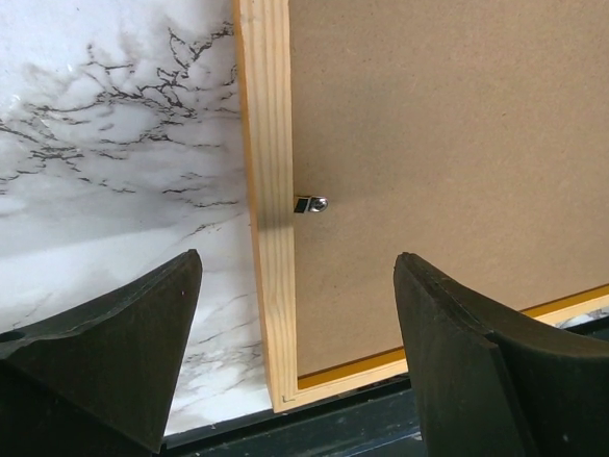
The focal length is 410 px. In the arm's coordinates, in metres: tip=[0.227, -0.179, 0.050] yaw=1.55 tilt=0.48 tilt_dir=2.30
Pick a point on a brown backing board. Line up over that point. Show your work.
Brown backing board: at (471, 92)
Where the gripper would land: (284, 236)
Gap right in the image ≈ 0.089 m
Gap up in the image ≈ 0.046 m
Image right, in the arm's axes = (cos(yaw), sin(yaw)) = (cos(1.55), sin(1.55)) = (0.021, 1.000)
Image up, in the arm's axes = (-sin(yaw), cos(yaw)) = (-1.000, 0.021)
Move = gap right * image right + gap up * image up = 0.089 * (0.021, 1.000) + 0.046 * (-1.000, 0.021) = (-0.044, 0.090) m
New position = tip + move = (0.227, -0.179) + (-0.044, 0.090) = (0.183, -0.089) m
Length of the move = sqrt((-0.044)^2 + 0.090^2) = 0.100 m
Already lined up (within 0.02 m)? 0.100 >= 0.02, so no
